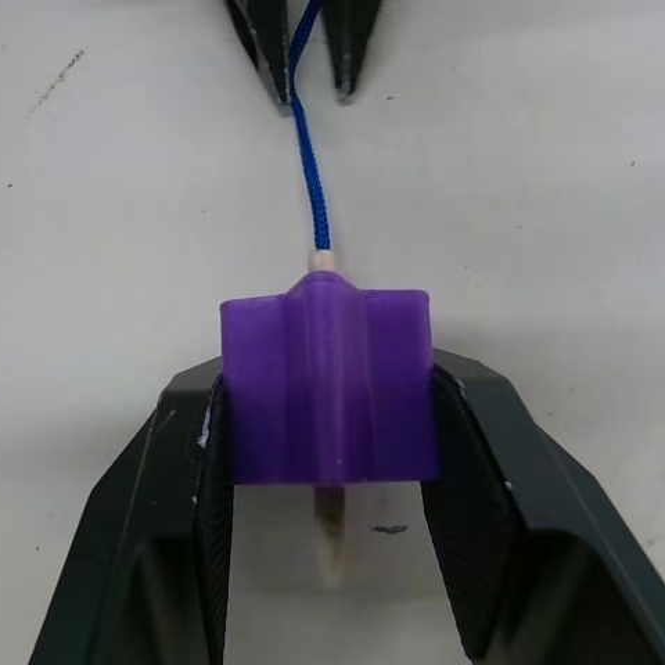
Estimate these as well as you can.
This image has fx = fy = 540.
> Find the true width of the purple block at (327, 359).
3.1 centimeters
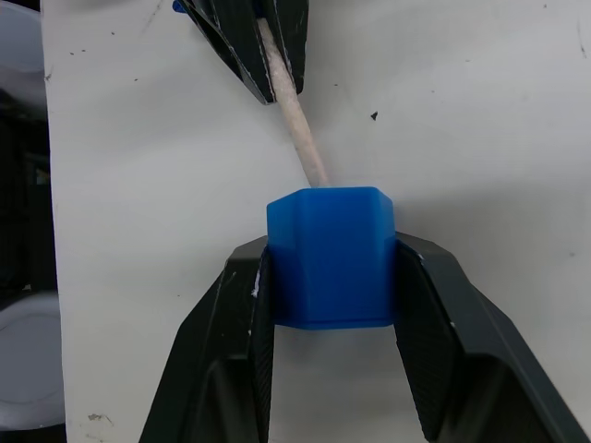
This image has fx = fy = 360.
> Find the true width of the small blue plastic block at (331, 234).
2.8 centimeters
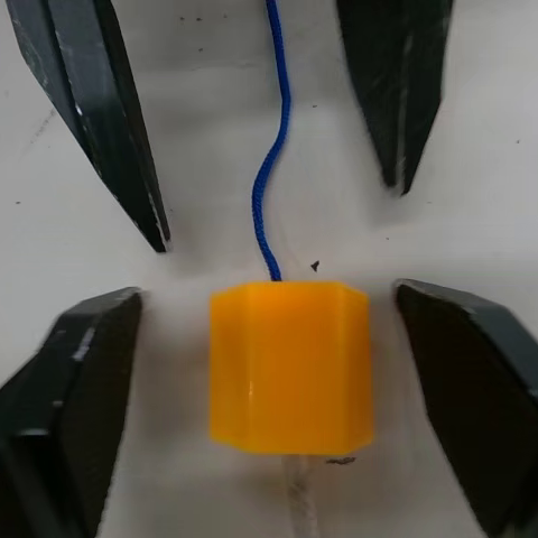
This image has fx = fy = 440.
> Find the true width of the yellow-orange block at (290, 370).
3.1 centimeters
